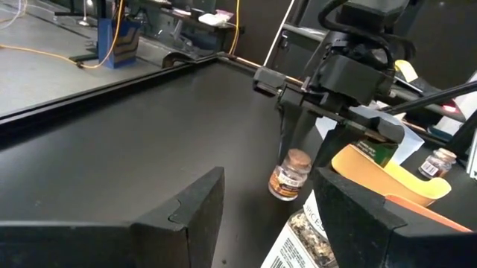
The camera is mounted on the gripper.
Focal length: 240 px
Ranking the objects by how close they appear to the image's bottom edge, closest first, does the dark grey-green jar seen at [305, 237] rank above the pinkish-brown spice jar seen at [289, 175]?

Yes

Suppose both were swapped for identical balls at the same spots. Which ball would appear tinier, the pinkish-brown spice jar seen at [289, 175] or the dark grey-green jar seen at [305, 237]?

The pinkish-brown spice jar

